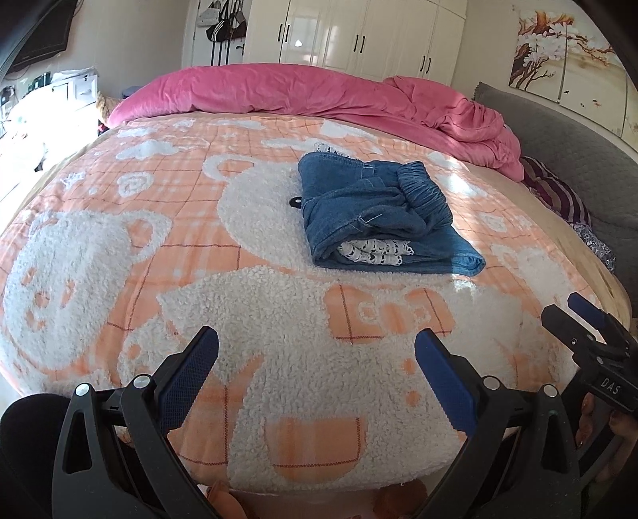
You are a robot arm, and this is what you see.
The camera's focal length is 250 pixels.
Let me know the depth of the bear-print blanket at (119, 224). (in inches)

7.5 in

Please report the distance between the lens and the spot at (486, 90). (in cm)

134.2 cm

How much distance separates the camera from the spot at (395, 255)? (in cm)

20.4 cm

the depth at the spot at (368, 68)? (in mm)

1995 mm

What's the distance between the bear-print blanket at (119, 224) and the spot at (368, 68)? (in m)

2.840 m

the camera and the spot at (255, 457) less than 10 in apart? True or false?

true

